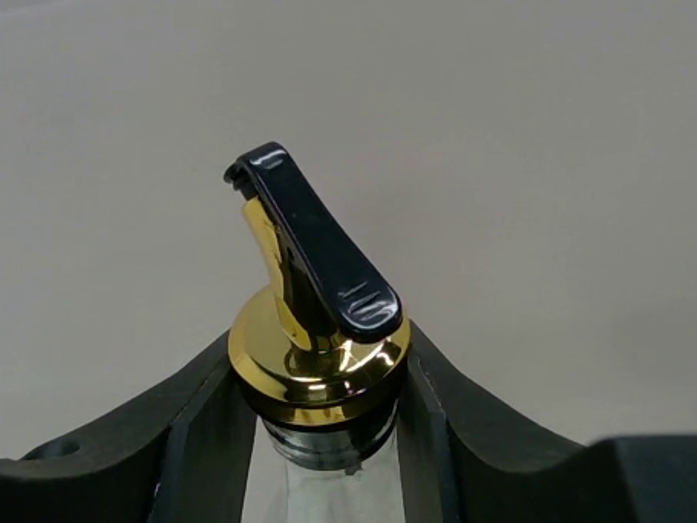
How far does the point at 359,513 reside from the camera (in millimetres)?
165

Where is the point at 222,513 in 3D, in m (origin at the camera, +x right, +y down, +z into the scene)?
(-0.021, 0.042, 0.102)

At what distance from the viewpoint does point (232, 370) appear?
0.114m

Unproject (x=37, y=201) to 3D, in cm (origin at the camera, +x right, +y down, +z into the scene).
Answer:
(-20.3, -3.9, 39.2)

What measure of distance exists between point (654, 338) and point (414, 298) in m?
0.177

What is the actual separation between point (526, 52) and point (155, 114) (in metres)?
0.217

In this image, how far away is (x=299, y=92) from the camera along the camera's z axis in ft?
1.147

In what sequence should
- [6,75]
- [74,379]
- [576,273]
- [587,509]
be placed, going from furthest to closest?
[74,379]
[576,273]
[6,75]
[587,509]

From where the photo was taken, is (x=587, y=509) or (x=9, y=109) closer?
(x=587, y=509)

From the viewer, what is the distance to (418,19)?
12.82 inches

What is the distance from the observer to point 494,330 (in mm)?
433

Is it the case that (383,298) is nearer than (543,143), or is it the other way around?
(383,298)

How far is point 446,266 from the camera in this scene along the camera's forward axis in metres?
0.405

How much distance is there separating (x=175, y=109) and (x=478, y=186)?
189mm

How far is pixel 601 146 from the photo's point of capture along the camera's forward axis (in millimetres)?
358

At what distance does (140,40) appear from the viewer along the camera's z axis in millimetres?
337

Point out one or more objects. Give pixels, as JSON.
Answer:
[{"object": "glass bottle", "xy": [310, 267]}]

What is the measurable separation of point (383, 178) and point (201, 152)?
0.113 m
